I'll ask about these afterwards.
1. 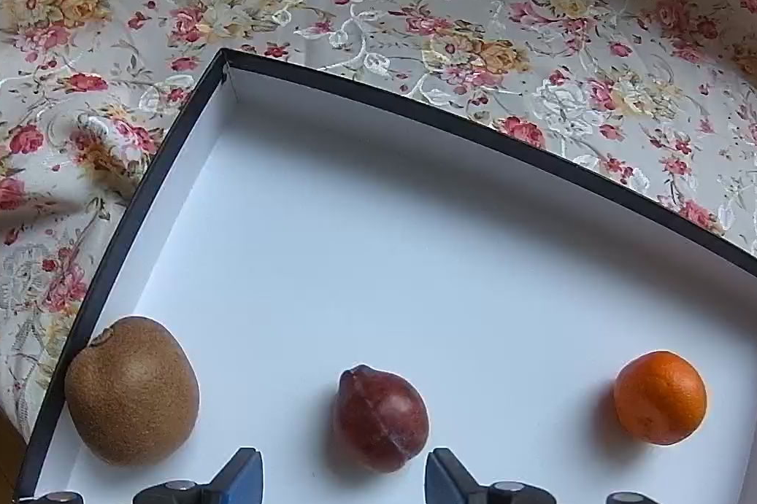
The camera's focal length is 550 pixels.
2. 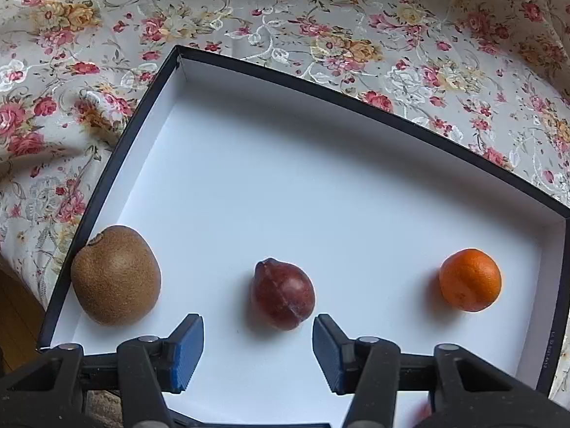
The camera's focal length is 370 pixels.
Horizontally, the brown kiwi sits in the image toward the left.
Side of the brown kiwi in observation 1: left.
